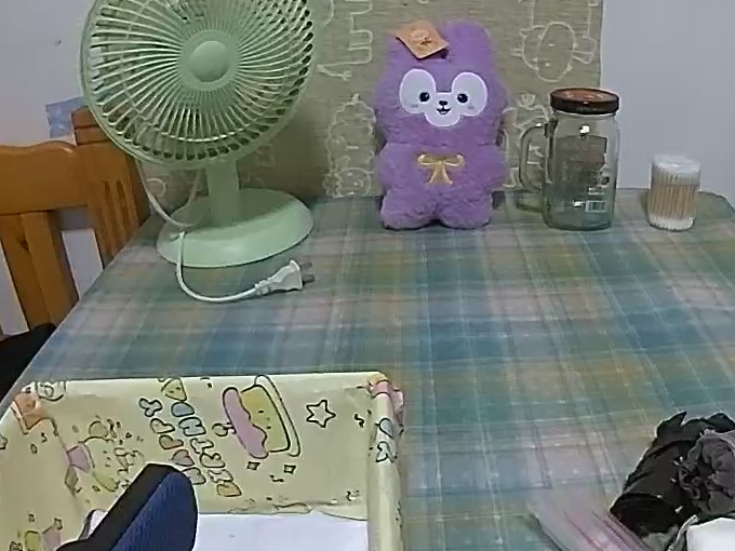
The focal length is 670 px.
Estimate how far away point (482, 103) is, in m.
0.68
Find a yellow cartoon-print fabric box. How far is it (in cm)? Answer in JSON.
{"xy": [257, 440], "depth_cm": 31.2}
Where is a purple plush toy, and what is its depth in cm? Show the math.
Pixel: (438, 108)
Edge pixels: (439, 52), (441, 222)
Apparent size = sqrt((441 - 439)**2 + (222 - 52)**2) = 170 px
Actual size ~ 18.1 cm
Distance from the camera = focal length * actual size / apparent size = 670 * 18.1 / 170 = 71.3 cm
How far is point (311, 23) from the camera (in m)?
0.55
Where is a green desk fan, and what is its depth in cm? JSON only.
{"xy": [198, 44], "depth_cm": 49.3}
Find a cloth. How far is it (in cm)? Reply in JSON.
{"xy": [540, 352], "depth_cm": 49.8}
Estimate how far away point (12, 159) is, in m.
0.69
